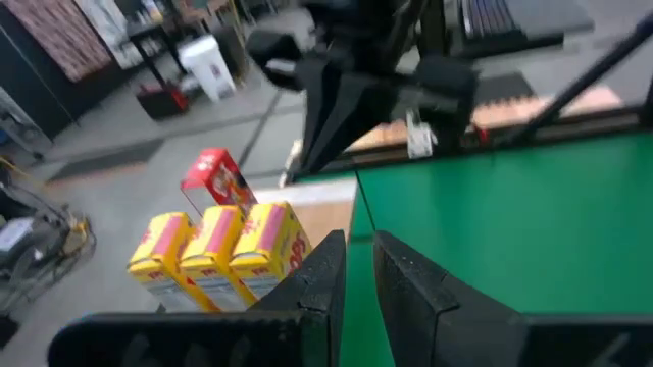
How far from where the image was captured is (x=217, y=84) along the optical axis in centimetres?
383.2

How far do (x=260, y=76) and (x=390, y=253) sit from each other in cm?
437.0

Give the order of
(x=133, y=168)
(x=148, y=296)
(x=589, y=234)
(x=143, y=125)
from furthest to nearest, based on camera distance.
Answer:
(x=143, y=125), (x=133, y=168), (x=148, y=296), (x=589, y=234)

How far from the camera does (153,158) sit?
324.4cm

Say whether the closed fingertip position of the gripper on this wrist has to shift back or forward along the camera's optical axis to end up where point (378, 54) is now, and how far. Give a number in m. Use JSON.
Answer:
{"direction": "forward", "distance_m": 0.133}

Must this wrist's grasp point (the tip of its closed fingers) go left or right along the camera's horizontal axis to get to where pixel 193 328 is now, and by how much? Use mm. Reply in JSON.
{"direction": "left", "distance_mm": 25}

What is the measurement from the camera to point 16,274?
7.822 feet

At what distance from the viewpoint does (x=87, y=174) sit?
343.5cm

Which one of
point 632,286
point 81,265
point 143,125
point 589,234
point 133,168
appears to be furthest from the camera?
point 143,125

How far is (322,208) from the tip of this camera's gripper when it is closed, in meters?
0.38

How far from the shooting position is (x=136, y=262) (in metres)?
0.32

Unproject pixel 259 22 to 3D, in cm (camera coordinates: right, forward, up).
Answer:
(-112.6, 530.6, 264.6)

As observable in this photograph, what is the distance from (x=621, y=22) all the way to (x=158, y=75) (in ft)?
15.25

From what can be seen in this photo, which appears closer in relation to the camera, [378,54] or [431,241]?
[378,54]

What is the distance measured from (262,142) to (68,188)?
214.5 cm

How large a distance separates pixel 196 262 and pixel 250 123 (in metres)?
3.03

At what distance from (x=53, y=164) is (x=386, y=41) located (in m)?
5.00

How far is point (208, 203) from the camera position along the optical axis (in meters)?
0.43

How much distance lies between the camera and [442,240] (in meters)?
0.56

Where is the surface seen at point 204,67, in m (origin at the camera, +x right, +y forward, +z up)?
(-1.401, 3.690, 1.335)

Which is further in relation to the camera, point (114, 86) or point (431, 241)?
point (114, 86)

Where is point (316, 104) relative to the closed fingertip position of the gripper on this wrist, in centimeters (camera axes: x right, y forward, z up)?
(-2.0, 14.3, 8.2)

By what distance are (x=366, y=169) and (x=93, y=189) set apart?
3.32m

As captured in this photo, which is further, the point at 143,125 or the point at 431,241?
the point at 143,125

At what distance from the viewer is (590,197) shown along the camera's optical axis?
53.7 centimetres

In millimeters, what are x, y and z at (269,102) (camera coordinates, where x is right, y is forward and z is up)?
(-624, 3461, 883)

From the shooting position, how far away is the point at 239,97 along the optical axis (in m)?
3.81
